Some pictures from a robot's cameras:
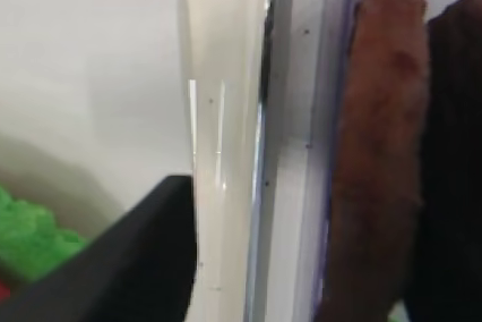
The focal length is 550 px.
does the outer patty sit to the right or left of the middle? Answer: right
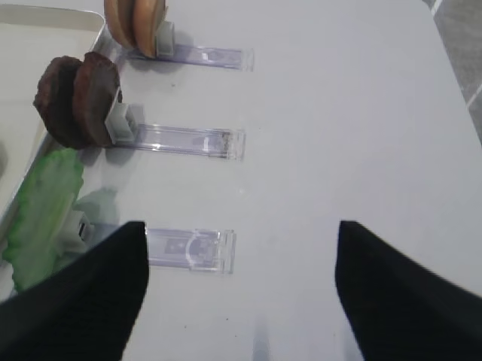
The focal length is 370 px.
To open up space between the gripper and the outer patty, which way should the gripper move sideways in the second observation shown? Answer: right
